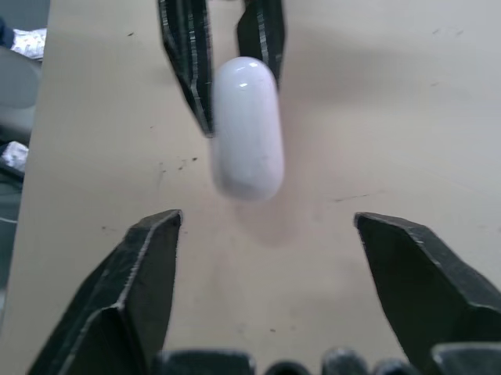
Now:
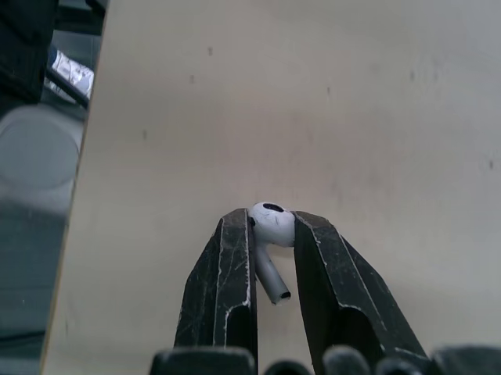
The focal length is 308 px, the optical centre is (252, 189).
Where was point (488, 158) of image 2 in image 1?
out of view
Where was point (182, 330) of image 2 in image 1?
on the gripper
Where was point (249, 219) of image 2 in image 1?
on the gripper
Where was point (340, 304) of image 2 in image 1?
on the gripper
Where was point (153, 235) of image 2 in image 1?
out of view
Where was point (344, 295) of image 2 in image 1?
on the gripper
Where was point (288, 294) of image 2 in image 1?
on the gripper
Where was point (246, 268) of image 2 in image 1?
on the gripper
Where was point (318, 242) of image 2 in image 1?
on the gripper
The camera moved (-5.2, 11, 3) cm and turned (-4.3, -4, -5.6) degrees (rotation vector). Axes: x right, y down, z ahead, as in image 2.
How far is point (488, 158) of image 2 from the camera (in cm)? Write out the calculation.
Match in image 1: out of view, so can't triangulate
Depth ≈ 11.4 cm
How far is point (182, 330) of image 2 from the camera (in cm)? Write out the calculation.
Match in image 1: it moves with the camera, so can't triangulate
Depth ≈ 5.7 cm
